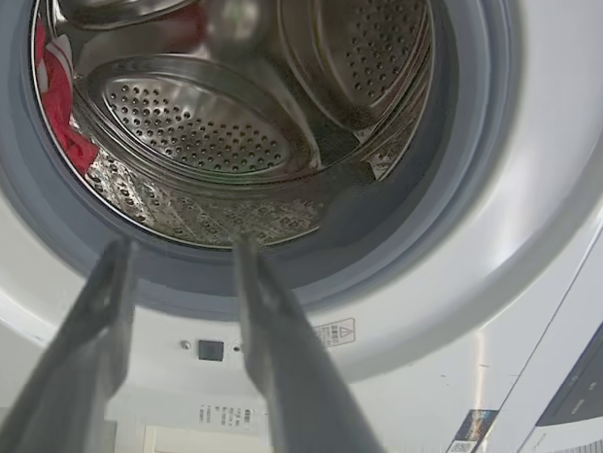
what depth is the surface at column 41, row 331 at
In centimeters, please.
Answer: 38.3 cm
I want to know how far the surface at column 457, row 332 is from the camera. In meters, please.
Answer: 0.403 m
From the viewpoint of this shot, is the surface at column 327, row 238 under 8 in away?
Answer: nope
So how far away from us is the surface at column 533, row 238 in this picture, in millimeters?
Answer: 370 mm
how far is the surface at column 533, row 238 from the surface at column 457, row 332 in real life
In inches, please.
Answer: 3.5 in
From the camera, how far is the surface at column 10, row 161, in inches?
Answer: 12.3 in
